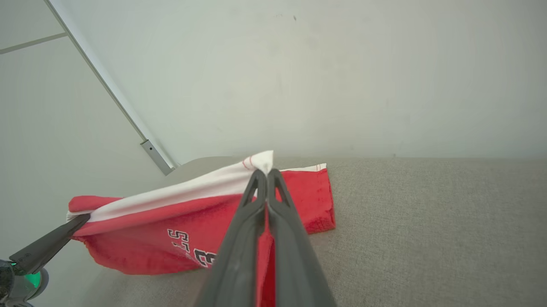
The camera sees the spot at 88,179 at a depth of 79.4 centimetres.
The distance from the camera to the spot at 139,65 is 72.7 centimetres.
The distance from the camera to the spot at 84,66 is 78.6 centimetres.
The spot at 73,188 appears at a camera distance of 75.6 centimetres.
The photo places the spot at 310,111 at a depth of 50.0 centimetres.
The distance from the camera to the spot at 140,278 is 29.6 centimetres.
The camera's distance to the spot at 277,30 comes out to 42.7 centimetres.
